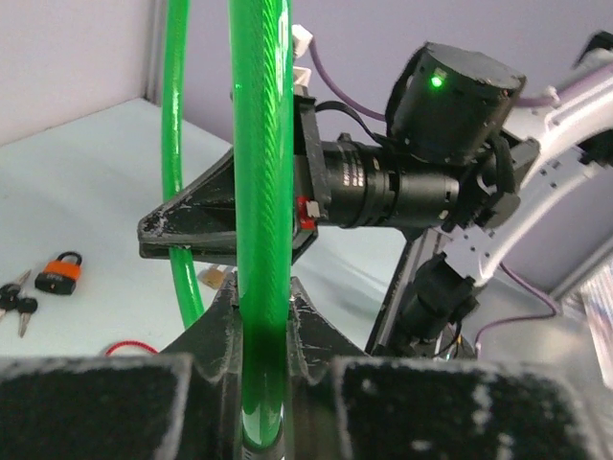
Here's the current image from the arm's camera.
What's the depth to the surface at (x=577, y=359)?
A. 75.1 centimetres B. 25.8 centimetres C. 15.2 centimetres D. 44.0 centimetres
A
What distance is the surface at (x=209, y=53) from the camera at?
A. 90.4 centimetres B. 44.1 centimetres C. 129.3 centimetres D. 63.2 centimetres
A
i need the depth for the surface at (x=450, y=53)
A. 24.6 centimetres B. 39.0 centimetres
A
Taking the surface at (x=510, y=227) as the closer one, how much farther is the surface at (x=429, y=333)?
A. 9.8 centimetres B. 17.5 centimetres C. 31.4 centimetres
A
